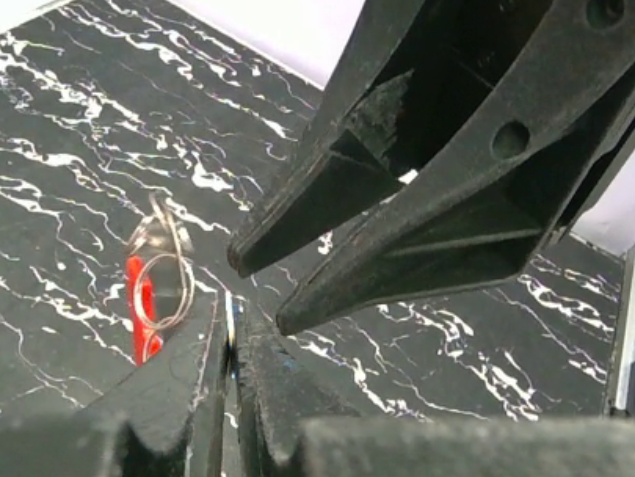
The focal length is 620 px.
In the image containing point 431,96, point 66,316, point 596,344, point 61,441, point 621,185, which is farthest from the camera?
point 621,185

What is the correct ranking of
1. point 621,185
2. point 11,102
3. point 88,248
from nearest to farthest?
point 88,248
point 11,102
point 621,185

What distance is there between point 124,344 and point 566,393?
390 mm

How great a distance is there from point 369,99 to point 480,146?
3.5cm

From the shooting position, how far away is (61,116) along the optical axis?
0.57m

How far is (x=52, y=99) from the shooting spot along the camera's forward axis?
585 mm

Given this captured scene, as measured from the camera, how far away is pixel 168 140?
0.61 m

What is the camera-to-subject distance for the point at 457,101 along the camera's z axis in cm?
19.4

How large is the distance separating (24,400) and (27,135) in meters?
0.27

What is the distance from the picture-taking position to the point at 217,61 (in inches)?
28.52

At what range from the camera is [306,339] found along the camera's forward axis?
51.1 cm

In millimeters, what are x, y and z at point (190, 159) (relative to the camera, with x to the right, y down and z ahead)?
(-127, -79, 600)

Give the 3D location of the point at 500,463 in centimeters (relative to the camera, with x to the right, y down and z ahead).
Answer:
(1.0, 1.2, 3.4)

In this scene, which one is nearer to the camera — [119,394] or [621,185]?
[119,394]

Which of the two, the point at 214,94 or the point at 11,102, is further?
the point at 214,94

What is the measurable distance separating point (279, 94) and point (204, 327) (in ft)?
2.08

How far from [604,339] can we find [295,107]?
40.3 cm

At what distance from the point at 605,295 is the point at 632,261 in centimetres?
8.5

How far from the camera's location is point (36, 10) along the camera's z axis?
2.201 ft

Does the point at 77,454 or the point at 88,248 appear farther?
the point at 88,248

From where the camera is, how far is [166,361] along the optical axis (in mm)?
98

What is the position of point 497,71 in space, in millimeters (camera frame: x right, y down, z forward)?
(50, -47, 179)

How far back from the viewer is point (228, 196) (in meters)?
0.58
